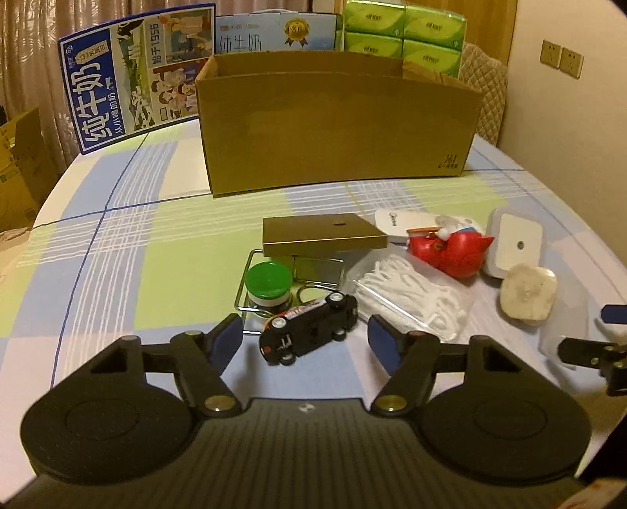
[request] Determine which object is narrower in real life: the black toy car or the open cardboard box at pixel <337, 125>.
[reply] the black toy car
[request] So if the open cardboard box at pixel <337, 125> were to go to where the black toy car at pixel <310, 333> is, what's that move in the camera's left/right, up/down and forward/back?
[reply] 29 millimeters left / 175 millimeters down / 106 millimeters back
